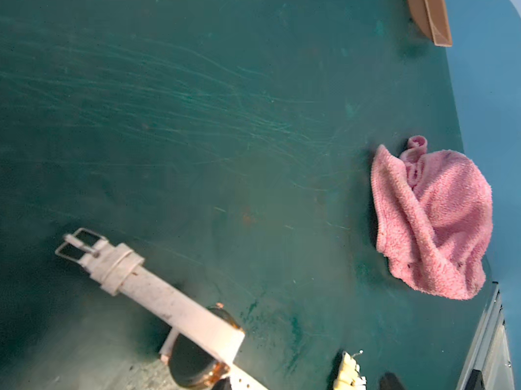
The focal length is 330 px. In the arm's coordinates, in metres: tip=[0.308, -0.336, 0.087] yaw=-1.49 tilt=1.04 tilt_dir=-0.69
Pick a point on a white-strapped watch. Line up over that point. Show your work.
White-strapped watch: at (174, 307)
Going straight down, the gripper lands at: (227, 358)
Offset right in the picture ~ -0.017 m
Offset up in the picture ~ 0.017 m
Picture right, in the arm's axes = (cos(yaw), sin(yaw)) = (cos(-1.49), sin(-1.49)) = (0.081, -0.997)
Picture up, in the arm's axes = (-sin(yaw), cos(yaw)) = (0.997, 0.081)
Move = offset right * picture right + offset up * picture up = -0.017 * (0.081, -0.997) + 0.017 * (0.997, 0.081) = (0.016, 0.018) m
Goal = tip + move = (0.308, -0.336) + (0.016, 0.018) = (0.324, -0.318) m
Length of the move = sqrt(0.016**2 + 0.018**2) = 0.024 m
Lined up before the move (within 0.02 m)? 0.024 >= 0.02, so no
